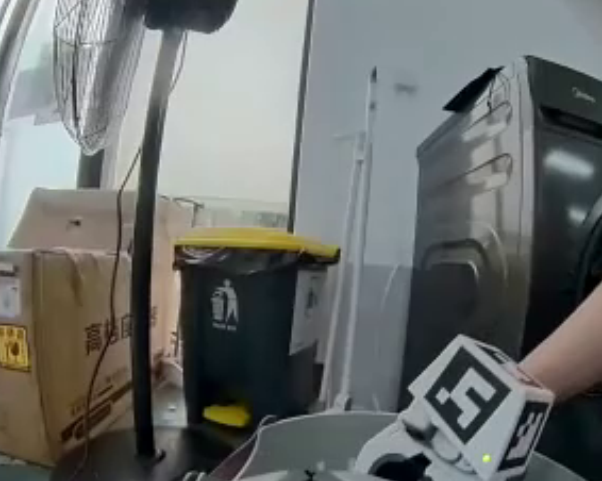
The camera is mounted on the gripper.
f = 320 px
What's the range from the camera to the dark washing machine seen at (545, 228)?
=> Close to 40.0 centimeters.
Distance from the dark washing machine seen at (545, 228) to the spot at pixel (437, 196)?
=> The distance is about 36.5 centimeters.
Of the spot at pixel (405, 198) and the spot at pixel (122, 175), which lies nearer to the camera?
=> The spot at pixel (405, 198) is in front.
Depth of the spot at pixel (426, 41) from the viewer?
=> Around 122.4 centimeters.
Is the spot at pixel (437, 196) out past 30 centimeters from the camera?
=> yes
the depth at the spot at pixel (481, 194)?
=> Close to 54.9 centimeters.
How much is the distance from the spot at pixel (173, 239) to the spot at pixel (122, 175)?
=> roughly 54.0 centimeters
